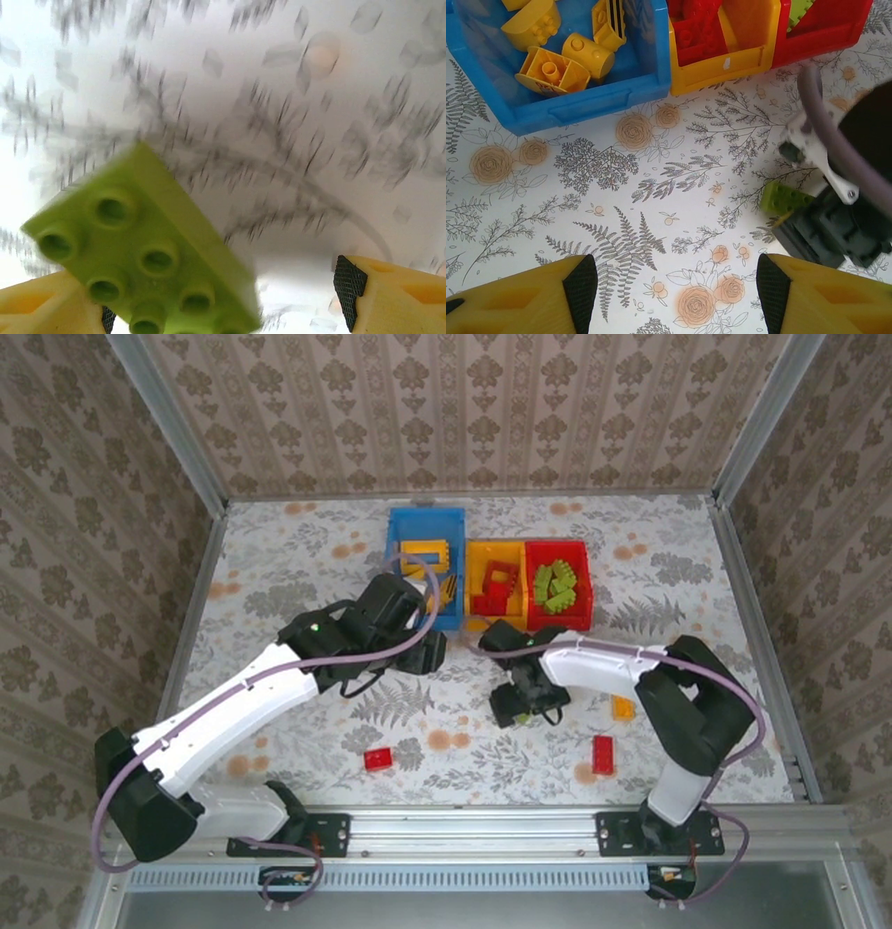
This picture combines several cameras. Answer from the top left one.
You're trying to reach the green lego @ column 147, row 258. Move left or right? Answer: Confirmed: left.
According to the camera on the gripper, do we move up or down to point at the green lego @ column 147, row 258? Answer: I'd say up.
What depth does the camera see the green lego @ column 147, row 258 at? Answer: That's 6.5 centimetres.
